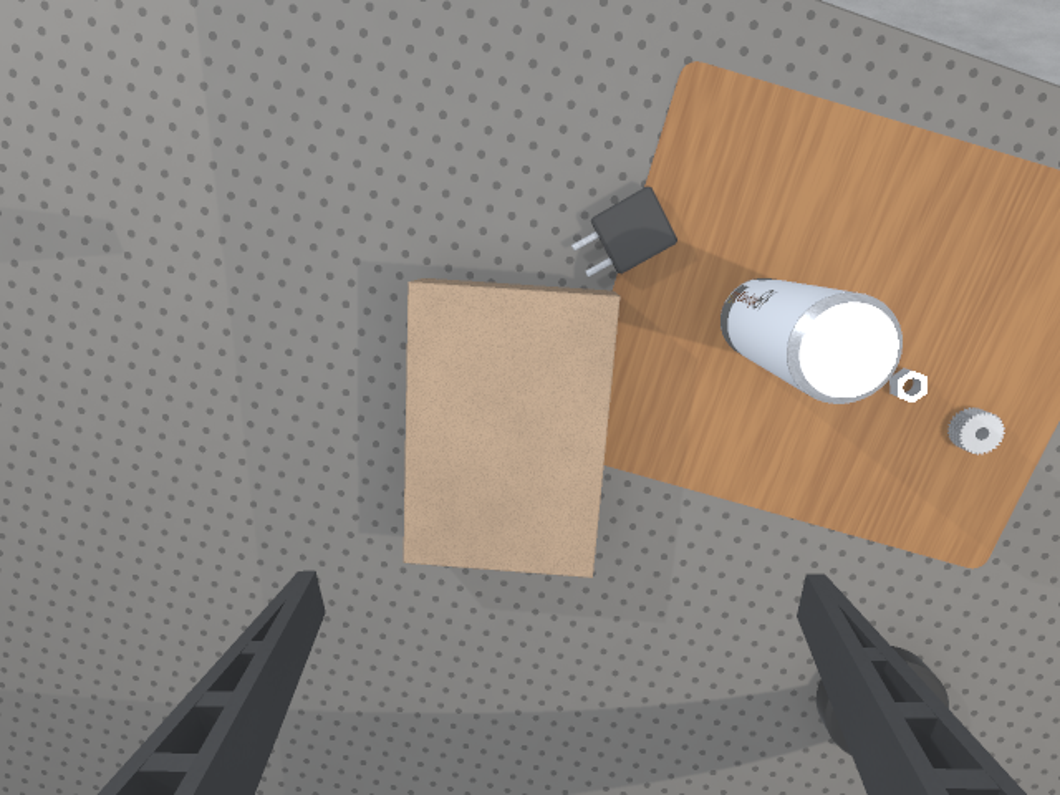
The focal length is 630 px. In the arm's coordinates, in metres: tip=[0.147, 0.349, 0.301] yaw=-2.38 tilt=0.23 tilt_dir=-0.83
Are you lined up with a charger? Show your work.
Charger: at (631, 232)
Spot straight below the gripper: (556, 369)
Gap right in the picture ≈ 0.048 m
Gap up in the picture ≈ 0.082 m
Picture right, in the arm's axes = (cos(yaw), sin(yaw)) = (cos(-2.38), sin(-2.38)) = (-0.724, -0.690)
Picture up, in the arm's axes = (-sin(yaw), cos(yaw)) = (0.690, -0.724)
Move = gap right × picture right + gap up × picture up = 0.048 × (-0.724, -0.690) + 0.082 × (0.690, -0.724) = (0.022, -0.092) m
New position = tip + move = (0.147, 0.349) + (0.022, -0.092) = (0.169, 0.257) m
Length of the move = √(0.022² + (-0.092)²) = 0.095 m
Lined up (within 0.02 m)? 0.095 ≥ 0.02, so no
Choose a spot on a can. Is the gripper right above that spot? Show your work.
Can: at (814, 337)
Spot straight below the gripper: (556, 369)
Gap right in the picture ≈ 0.119 m
Gap up in the picture ≈ 0.032 m
Picture right, in the arm's axes = (cos(yaw), sin(yaw)) = (cos(-2.38), sin(-2.38)) = (-0.724, -0.690)
Picture up, in the arm's axes = (-sin(yaw), cos(yaw)) = (0.690, -0.724)
Move = gap right × picture right + gap up × picture up = 0.119 × (-0.724, -0.690) + 0.032 × (0.690, -0.724) = (-0.064, -0.105) m
New position = tip + move = (0.147, 0.349) + (-0.064, -0.105) = (0.083, 0.244) m
Length of the move = √((-0.064)² + (-0.105)²) = 0.123 m
Lined up (within 0.02 m)? 0.123 ≥ 0.02, so no
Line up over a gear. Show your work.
Gear: at (976, 431)
Spot straight below the gripper: (556, 369)
Gap right in the picture ≈ 0.288 m
Gap up in the picture ≈ -0.054 m
Picture right, in the arm's axes = (cos(yaw), sin(yaw)) = (cos(-2.38), sin(-2.38)) = (-0.724, -0.690)
Picture up, in the arm's axes = (-sin(yaw), cos(yaw)) = (0.690, -0.724)
Move = gap right × picture right + gap up × picture up = 0.288 × (-0.724, -0.690) + (-0.054) × (0.690, -0.724) = (-0.246, -0.160) m
New position = tip + move = (0.147, 0.349) + (-0.246, -0.160) = (-0.099, 0.189) m
Length of the move = √((-0.246)² + (-0.160)²) = 0.293 m
Lined up to begin with (within 0.02 m)? 0.293 ≥ 0.02, so no
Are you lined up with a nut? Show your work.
Nut: at (916, 388)
Spot straight below the gripper: (556, 369)
Gap right in the picture ≈ 0.242 m
Gap up in the picture ≈ -0.023 m
Picture right, in the arm's axes = (cos(yaw), sin(yaw)) = (cos(-2.38), sin(-2.38)) = (-0.724, -0.690)
Picture up, in the arm's axes = (-sin(yaw), cos(yaw)) = (0.690, -0.724)
Move = gap right × picture right + gap up × picture up = 0.242 × (-0.724, -0.690) + (-0.023) × (0.690, -0.724) = (-0.191, -0.150) m
New position = tip + move = (0.147, 0.349) + (-0.191, -0.150) = (-0.044, 0.199) m
Length of the move = √((-0.191)² + (-0.150)²) = 0.243 m
Lined up (within 0.02 m)? 0.243 ≥ 0.02, so no
